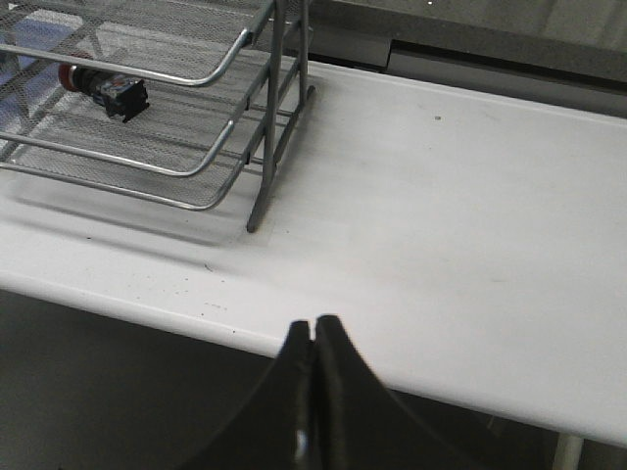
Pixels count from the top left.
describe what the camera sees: A mostly empty white tabletop with a grey metal mesh rack at the upper left, a small red and black object on the rack, and dark gripper fingers at the bottom edge.
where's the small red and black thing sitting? on a mesh shelf of the metal rack
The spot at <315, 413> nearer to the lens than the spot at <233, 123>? yes
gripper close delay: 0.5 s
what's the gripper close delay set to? The gripper close delay is 0.5 s.
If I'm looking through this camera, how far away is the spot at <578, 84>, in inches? 26.4
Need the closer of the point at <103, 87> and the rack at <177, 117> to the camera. point at <103, 87>
